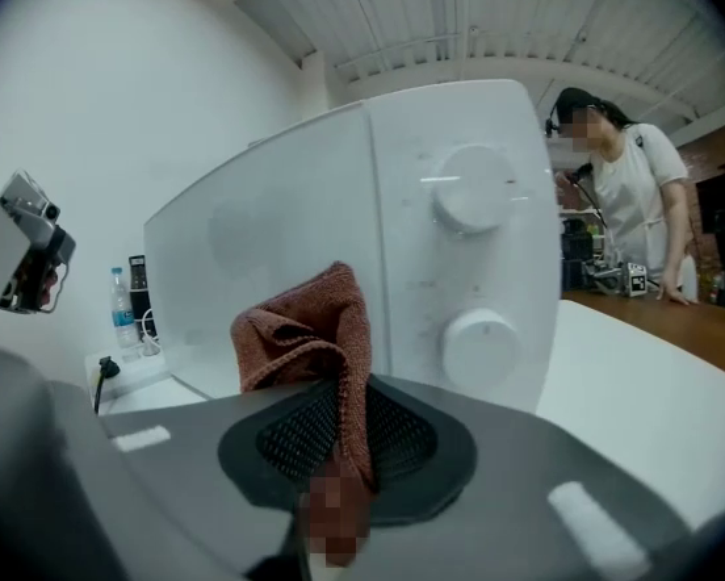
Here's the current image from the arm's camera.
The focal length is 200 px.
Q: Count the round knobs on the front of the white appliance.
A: Two
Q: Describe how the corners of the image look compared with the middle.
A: Darker, with vignetting
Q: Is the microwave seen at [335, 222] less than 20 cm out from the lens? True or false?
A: true
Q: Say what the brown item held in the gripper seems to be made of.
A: Soft fabric, like terry cloth
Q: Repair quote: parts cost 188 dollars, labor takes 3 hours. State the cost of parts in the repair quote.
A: 188 dollars
